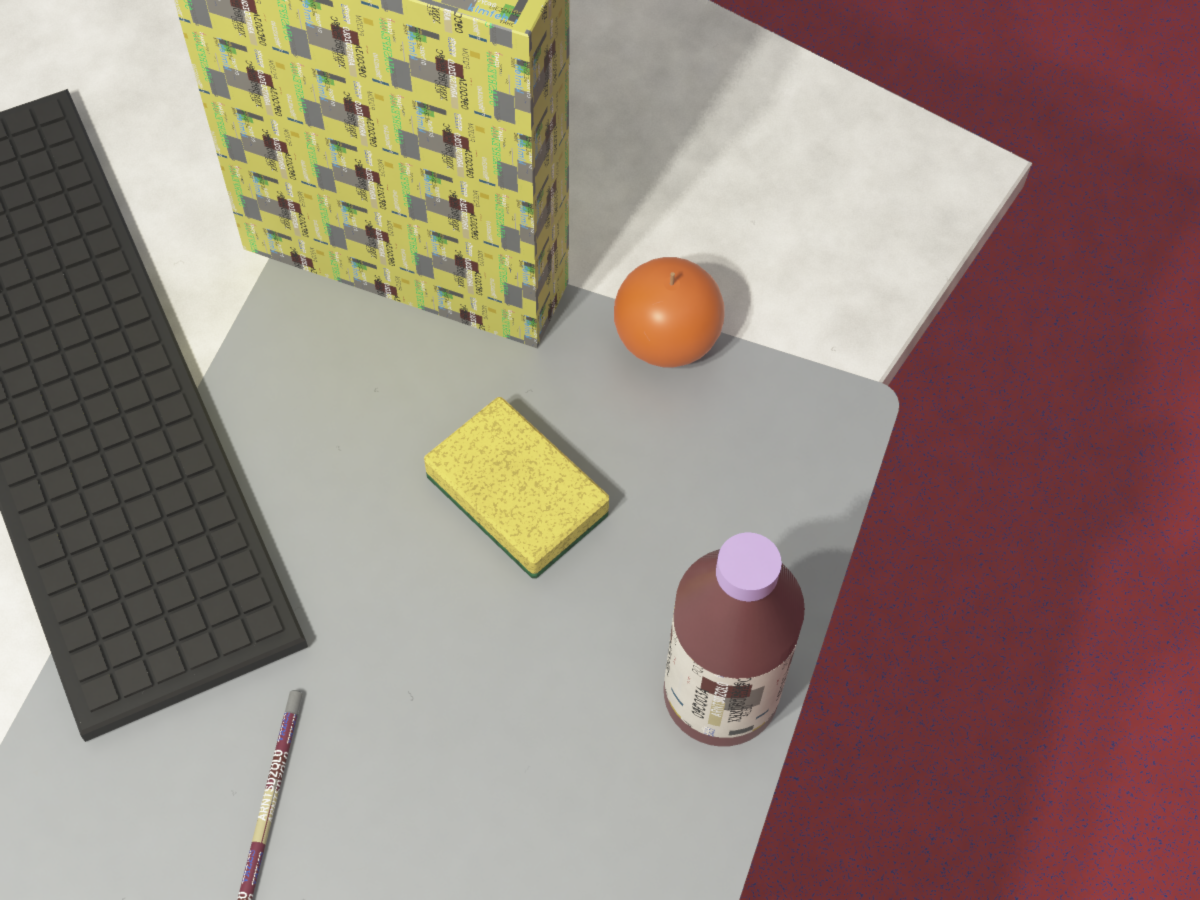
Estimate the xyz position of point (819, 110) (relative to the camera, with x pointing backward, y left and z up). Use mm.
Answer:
(-1179, -147, 228)

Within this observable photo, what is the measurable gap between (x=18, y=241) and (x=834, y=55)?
144.0 centimetres

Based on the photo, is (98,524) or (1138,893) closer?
(98,524)

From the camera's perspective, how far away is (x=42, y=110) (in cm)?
114.6

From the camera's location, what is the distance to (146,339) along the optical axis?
1.06 metres

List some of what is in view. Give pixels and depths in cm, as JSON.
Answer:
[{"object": "bottle", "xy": [732, 641], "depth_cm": 85.2}, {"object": "keyboard", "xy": [114, 452], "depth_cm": 102.6}]

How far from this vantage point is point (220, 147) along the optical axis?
1023mm

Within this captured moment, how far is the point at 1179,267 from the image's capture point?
85.03 inches

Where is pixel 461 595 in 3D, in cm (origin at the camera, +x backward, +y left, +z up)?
(-100.5, 7.9, -8.3)

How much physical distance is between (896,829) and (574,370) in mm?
919

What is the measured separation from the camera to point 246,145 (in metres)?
1.01

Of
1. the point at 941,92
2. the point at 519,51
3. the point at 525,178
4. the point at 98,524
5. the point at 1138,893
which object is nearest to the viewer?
the point at 519,51

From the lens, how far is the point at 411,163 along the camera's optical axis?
964mm

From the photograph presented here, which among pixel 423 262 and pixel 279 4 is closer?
pixel 279 4

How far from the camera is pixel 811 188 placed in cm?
114.8

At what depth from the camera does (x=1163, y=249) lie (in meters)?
2.17

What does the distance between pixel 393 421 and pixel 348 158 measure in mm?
165

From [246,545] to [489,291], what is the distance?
20.7 cm
